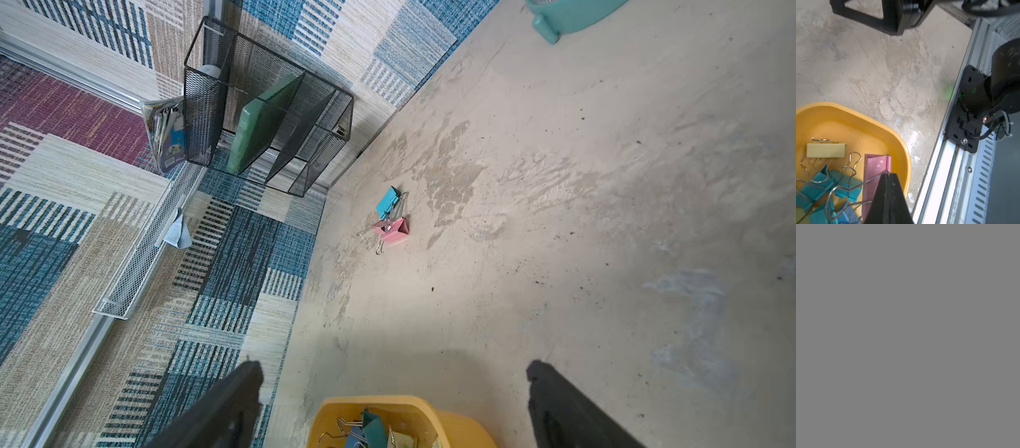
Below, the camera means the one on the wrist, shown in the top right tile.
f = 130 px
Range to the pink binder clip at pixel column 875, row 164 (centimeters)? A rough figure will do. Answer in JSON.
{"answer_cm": 11}

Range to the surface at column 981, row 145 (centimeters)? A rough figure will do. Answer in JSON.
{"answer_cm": 30}

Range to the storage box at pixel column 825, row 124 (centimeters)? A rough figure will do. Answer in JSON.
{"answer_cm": 19}

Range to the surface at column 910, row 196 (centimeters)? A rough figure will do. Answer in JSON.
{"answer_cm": 22}

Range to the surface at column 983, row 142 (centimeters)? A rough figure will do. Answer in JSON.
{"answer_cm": 30}

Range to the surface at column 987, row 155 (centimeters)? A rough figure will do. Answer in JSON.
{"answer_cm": 29}

